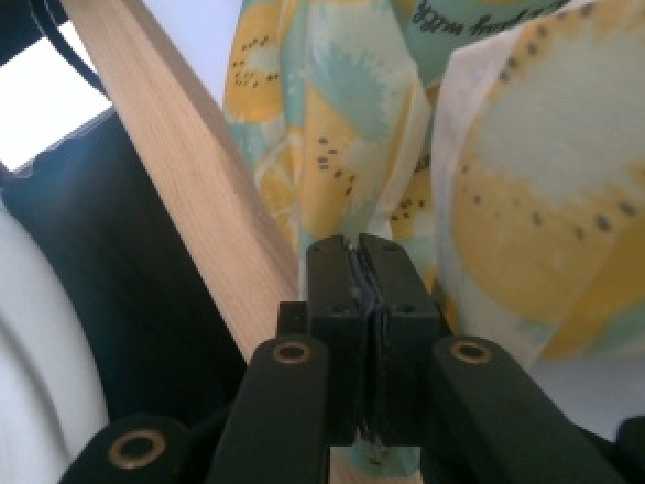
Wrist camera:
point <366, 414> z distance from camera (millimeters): 85
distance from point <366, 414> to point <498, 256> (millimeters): 39
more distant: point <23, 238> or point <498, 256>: point <23, 238>
